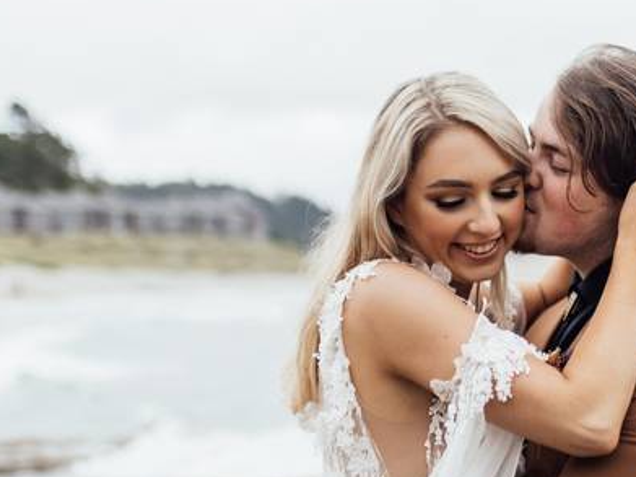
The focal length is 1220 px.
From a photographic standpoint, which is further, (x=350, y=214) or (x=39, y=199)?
(x=39, y=199)

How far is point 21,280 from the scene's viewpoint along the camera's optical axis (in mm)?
58212

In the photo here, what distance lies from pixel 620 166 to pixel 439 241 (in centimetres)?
43

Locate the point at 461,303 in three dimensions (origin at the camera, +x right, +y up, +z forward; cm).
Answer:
(30, -14, 255)

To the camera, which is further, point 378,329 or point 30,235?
point 30,235

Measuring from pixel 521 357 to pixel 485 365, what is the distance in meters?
0.08

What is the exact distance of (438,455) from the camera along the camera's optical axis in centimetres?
259

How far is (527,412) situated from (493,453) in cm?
15

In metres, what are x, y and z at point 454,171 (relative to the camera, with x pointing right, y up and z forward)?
(0.30, 0.15, 2.66)

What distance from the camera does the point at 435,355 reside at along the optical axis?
249cm

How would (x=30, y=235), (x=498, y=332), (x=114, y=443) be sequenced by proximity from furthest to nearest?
(x=30, y=235)
(x=114, y=443)
(x=498, y=332)

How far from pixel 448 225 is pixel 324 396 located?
0.47 m

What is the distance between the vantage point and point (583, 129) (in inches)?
101

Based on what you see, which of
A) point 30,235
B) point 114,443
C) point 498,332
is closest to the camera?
point 498,332

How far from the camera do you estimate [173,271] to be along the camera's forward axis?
2885 inches

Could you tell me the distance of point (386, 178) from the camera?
2.68m

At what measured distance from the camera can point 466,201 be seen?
2687 millimetres

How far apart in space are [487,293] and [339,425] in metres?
0.68

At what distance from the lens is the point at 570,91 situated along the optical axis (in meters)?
2.57

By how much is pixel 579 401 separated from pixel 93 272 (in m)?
65.2

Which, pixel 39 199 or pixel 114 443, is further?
pixel 39 199

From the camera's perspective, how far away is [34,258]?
210ft

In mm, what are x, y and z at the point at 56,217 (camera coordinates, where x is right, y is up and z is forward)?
(-16321, 1332, 80063)
